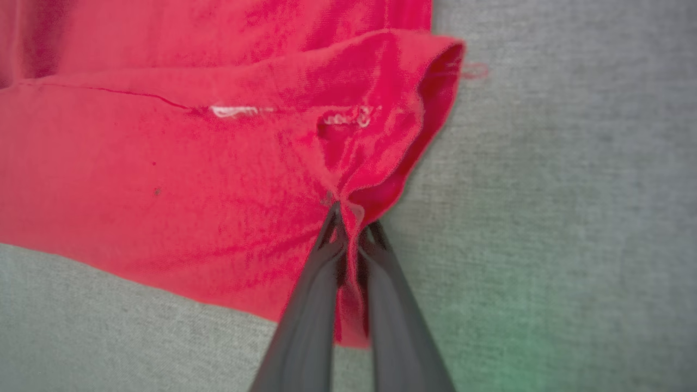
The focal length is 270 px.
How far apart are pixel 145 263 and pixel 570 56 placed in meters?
0.182

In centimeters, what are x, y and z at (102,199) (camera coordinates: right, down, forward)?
(-12.0, 0.3, 12.7)

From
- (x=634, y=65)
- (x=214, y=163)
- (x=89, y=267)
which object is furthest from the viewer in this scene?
(x=89, y=267)

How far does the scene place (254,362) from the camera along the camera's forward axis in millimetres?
107

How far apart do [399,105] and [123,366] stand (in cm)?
18.3

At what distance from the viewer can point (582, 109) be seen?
0.253 feet

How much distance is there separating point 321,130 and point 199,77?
60mm

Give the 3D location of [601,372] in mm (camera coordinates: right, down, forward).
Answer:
(76, 54, 74)

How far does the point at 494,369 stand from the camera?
3.25 inches

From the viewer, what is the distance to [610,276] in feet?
0.243

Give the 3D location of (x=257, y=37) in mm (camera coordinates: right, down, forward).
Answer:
(-36, -63, 107)

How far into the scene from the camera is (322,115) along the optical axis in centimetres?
9.4

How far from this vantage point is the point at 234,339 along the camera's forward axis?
0.358ft

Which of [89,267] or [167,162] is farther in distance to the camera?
[89,267]

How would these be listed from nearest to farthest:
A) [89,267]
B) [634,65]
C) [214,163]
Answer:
1. [634,65]
2. [214,163]
3. [89,267]

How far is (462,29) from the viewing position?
0.087 metres

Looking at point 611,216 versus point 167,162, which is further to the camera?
point 167,162

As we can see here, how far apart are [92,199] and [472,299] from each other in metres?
0.176

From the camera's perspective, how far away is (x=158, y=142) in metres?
0.119

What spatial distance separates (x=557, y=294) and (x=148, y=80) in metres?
0.179

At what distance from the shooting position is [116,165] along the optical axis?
126mm

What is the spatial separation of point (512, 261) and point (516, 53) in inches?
2.58

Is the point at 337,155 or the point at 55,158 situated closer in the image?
the point at 337,155
